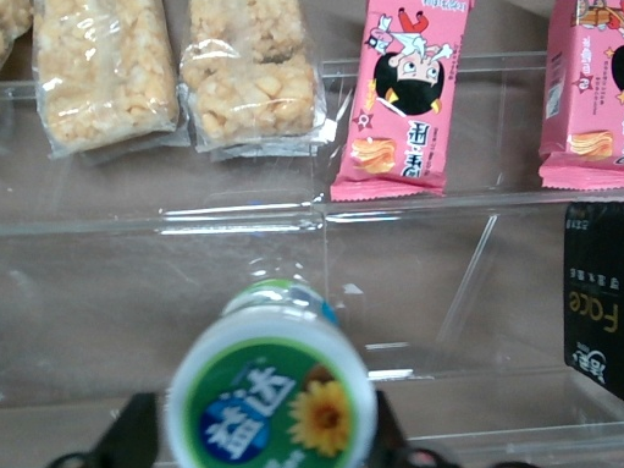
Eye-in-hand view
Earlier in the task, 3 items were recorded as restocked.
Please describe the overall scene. Packaged goods are arranged in clear compartments, with pale, crunchy-looking snacks in transparent wrappers and pink packets bearing a cartoon character along the top. A black package lies at the right edge. In the foreground, a container with a round white lid and a green label showing a yellow flower is positioned between the dark fingers of a gripper.
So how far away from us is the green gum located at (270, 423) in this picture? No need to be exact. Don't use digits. twelve centimetres
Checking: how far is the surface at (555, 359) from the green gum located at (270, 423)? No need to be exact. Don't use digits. twenty-five centimetres
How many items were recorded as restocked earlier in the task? It was recorded that 3 items were restocked.
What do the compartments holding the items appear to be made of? They appear to be made of clear plastic.
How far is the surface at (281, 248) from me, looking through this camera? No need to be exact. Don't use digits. twenty-nine centimetres
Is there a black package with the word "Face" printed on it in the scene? Yes, there is.
